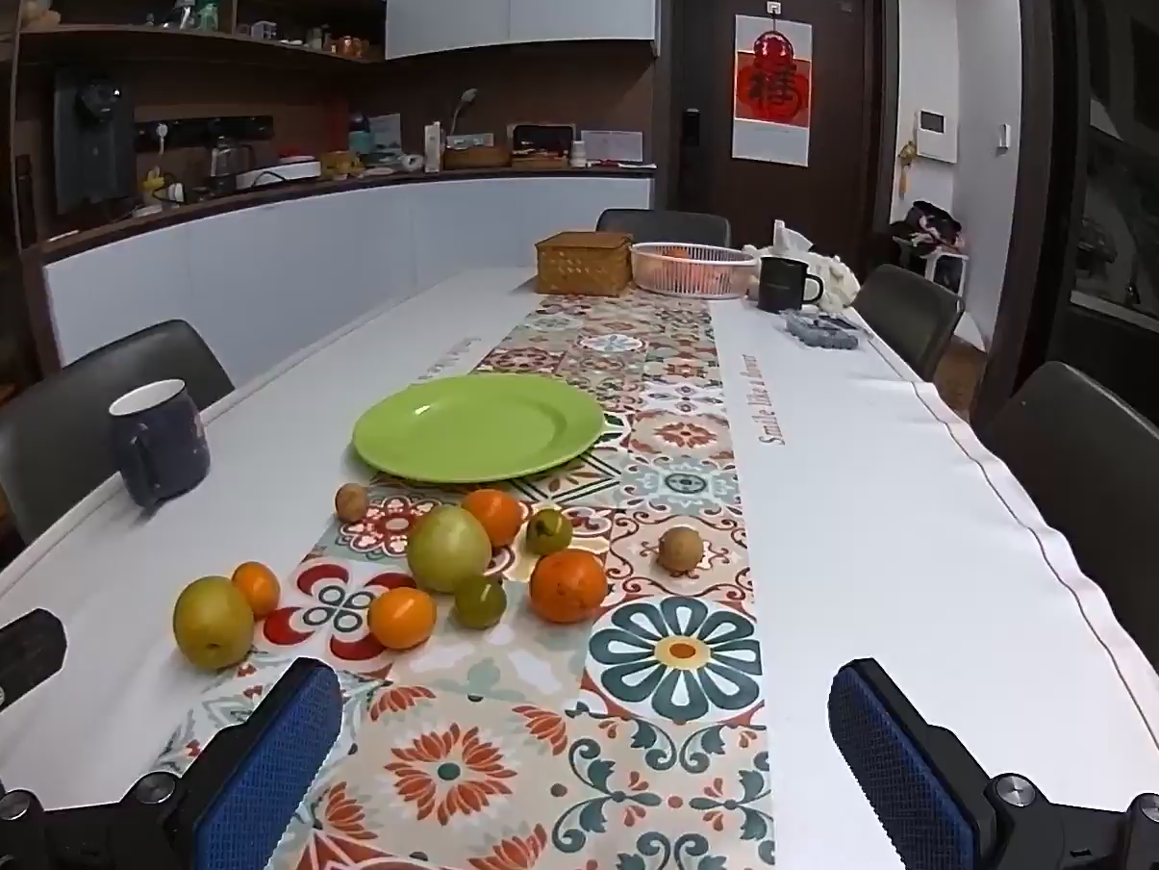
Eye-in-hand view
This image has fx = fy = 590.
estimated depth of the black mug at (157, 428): 0.396 m.
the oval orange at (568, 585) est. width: 0.041 m.
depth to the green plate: 0.529 m.
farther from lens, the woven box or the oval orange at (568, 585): The woven box.
